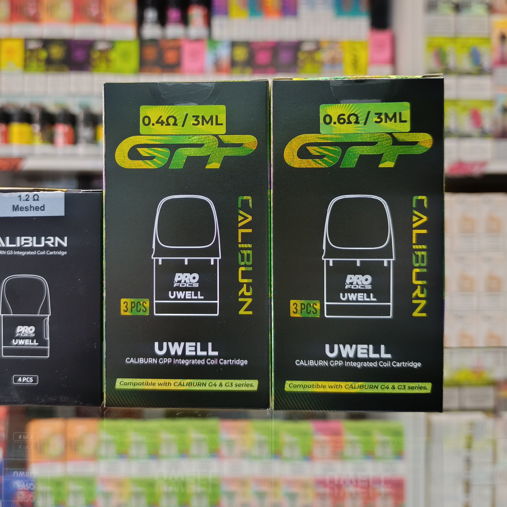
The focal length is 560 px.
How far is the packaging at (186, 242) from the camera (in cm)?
23.3
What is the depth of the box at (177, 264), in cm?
23.3
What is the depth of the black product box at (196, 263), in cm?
23.3
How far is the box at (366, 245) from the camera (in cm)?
22.9
